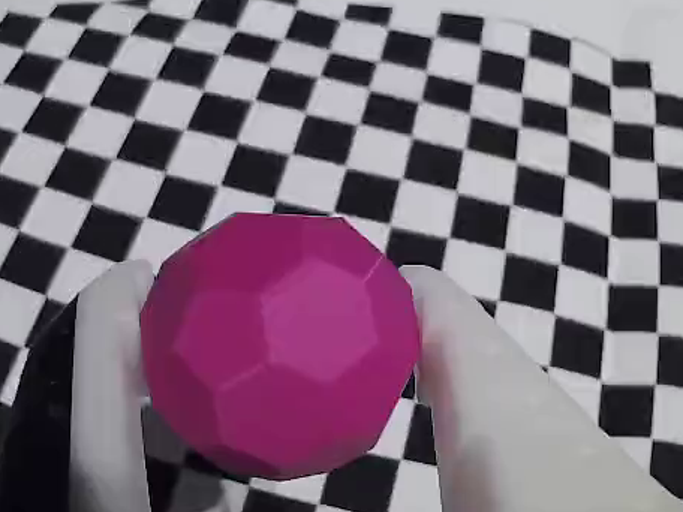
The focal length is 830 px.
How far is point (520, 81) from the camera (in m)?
0.33
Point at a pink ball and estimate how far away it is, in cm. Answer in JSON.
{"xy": [282, 336], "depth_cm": 9.0}
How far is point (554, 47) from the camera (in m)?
0.34
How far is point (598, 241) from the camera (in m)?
0.28
